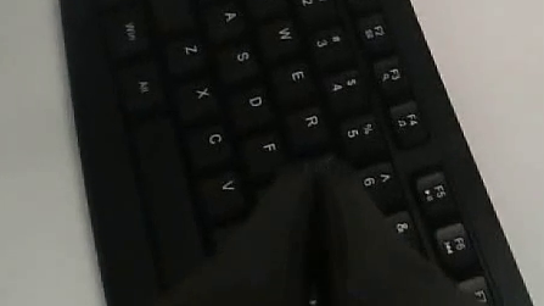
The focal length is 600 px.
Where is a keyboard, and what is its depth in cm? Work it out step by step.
Position in the image: (248, 44)
Edges: (89, 203), (449, 100)
Size in pixels = sqrt((449 - 89)**2 + (203 - 100)**2) = 374 px
Physical size ~ 14.4 cm
Depth = focal length * physical size / size in pixels = 600 * 14.4 / 374 = 23.1 cm
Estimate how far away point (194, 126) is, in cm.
23.2
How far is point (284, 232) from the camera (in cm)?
8.6
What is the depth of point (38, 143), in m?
0.246
